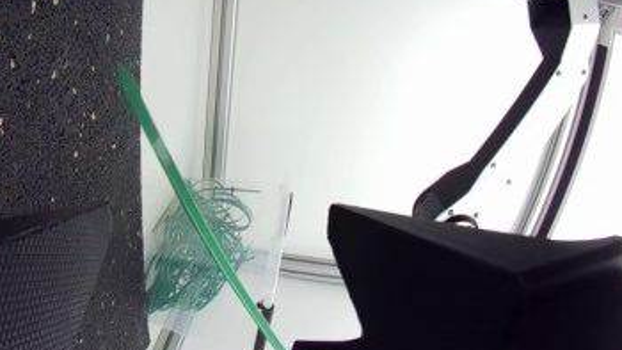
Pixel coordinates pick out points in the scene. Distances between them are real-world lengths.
Prompt: Please compute the straight-line distance between the spot at pixel (244,50) and the spot at pixel (491,180). A rough figure will do. Don't use digits.
Response: Fifty-four centimetres.

Prompt: Estimate the distance between the camera and the spot at pixel (244,50). A rough figure will do. Don't use digits.
Response: Seventy-three centimetres.

Prompt: The spot at pixel (178,144) further away than the spot at pixel (38,311)? Return a boolean.
Response: True

Prompt: Which is farther out, the spot at pixel (137,212) or the spot at pixel (491,180)?
Response: The spot at pixel (137,212).

Prompt: What's the distance from my viewpoint to the spot at pixel (182,246)? A rough figure will do. Don't use digits.
Response: Fifty centimetres.

